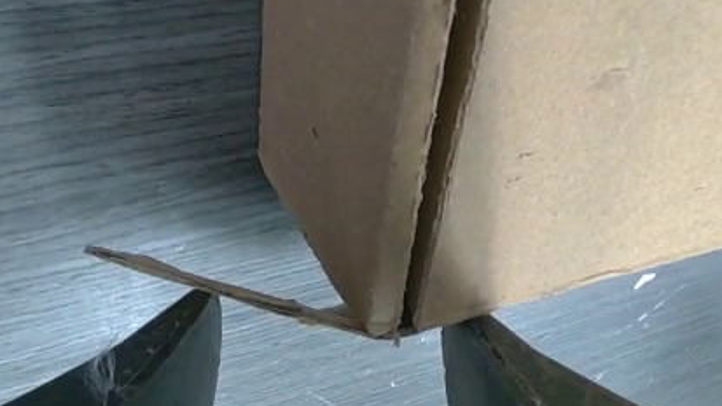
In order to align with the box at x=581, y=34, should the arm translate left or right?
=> right
